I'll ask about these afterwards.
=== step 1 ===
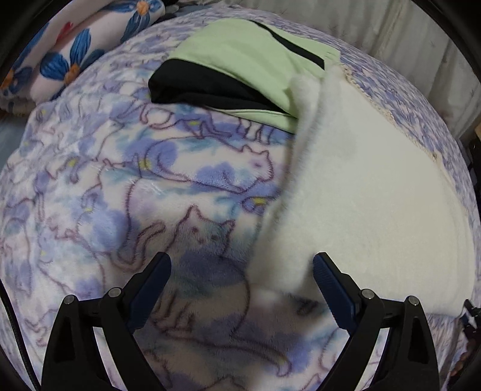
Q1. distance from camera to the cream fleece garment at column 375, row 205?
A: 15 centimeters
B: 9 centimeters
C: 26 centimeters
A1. A

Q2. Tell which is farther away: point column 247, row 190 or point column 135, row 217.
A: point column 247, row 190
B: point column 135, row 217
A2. A

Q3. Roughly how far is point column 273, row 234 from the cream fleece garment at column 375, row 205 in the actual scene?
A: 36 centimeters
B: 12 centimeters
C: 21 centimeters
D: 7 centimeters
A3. B

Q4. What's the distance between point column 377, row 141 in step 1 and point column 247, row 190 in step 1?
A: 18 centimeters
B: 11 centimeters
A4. A

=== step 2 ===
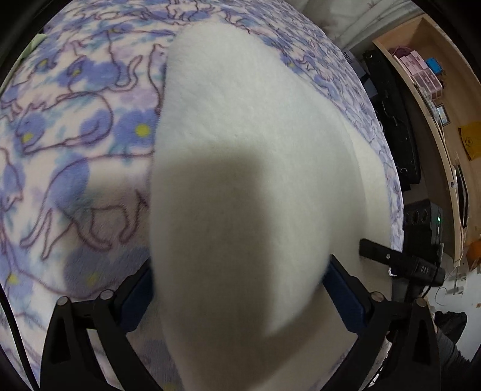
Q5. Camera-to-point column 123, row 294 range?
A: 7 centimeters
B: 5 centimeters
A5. A

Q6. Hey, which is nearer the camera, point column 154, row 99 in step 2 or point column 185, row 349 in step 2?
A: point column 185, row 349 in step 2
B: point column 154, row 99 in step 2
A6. A

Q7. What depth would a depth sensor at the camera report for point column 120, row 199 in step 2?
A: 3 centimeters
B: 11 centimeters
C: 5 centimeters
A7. B

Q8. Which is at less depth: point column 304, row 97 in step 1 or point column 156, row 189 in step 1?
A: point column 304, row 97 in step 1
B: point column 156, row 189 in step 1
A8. B

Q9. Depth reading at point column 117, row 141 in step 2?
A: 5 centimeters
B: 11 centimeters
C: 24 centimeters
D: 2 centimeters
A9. B

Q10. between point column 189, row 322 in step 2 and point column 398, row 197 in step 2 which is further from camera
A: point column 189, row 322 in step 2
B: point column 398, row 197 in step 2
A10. B

